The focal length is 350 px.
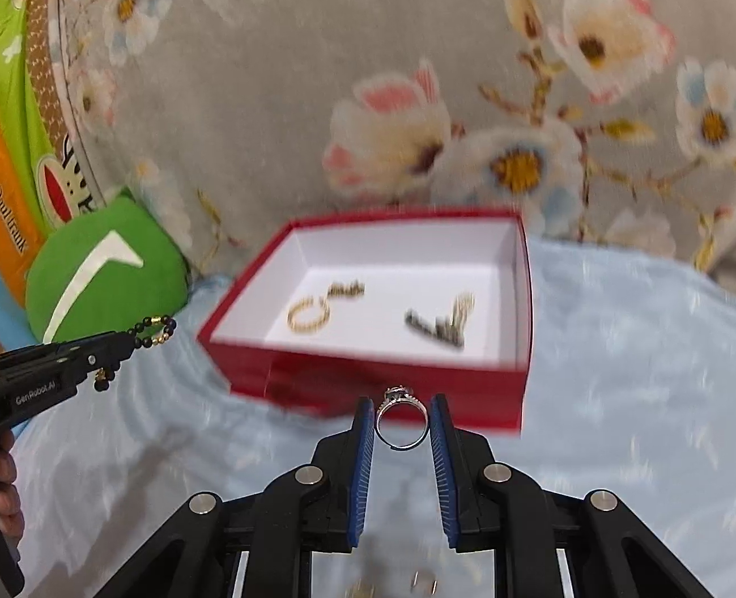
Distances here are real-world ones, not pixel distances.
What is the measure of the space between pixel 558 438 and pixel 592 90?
1.299 feet

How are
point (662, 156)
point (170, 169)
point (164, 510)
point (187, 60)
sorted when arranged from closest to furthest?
point (164, 510), point (662, 156), point (187, 60), point (170, 169)

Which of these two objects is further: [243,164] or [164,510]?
[243,164]

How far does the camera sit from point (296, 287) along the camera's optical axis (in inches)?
20.82

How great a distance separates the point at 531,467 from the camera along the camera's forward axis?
0.242 meters

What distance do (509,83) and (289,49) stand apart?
0.272m

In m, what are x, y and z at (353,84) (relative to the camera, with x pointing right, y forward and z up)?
(-0.024, 0.376, 0.266)

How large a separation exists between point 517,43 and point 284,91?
29.3 centimetres

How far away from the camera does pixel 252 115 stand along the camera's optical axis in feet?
1.399

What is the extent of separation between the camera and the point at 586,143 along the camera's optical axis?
35.4 centimetres

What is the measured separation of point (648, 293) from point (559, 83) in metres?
0.286

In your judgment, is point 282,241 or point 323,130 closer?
point 323,130

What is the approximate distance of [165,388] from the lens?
415 mm

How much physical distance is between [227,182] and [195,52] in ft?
0.721

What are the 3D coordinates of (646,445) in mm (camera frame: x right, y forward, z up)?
(248, 221, -130)

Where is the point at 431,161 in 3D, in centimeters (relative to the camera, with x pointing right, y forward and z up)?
(8.0, 43.3, 18.2)

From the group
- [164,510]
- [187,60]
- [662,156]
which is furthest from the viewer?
[187,60]

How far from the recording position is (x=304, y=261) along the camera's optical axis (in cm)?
55.0

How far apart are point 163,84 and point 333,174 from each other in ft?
1.054

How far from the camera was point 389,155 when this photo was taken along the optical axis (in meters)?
0.437

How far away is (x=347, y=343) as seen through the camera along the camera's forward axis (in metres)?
0.413

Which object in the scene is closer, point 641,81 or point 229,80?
point 641,81

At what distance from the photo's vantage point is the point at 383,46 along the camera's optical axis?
1.100 feet
